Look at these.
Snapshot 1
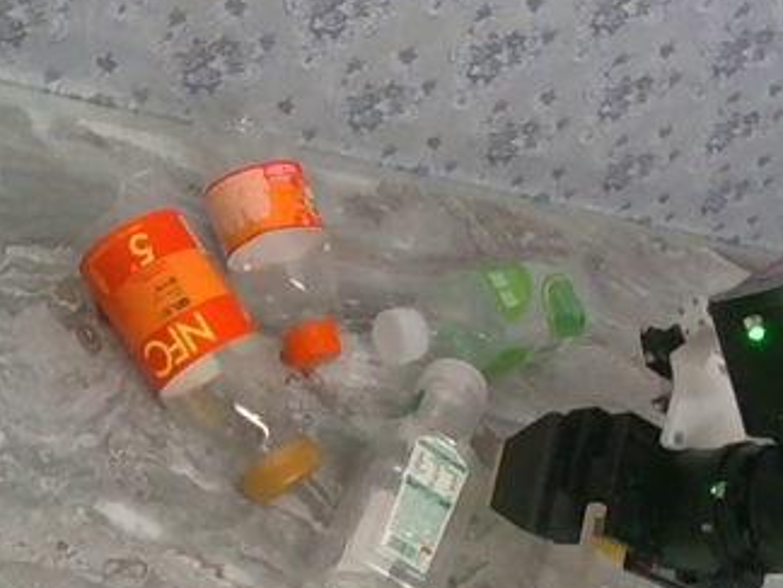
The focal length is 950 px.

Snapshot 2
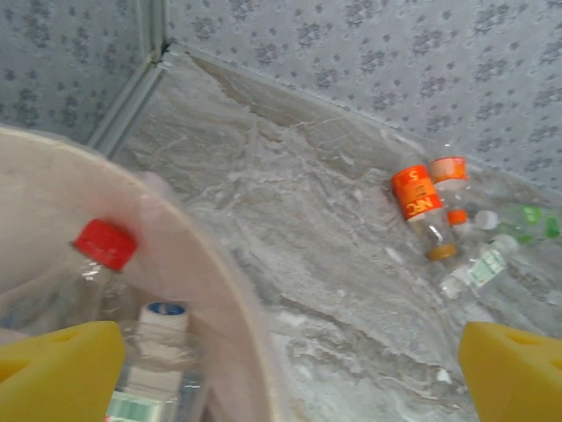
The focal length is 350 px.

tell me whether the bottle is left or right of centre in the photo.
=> right
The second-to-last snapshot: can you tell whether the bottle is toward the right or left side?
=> left
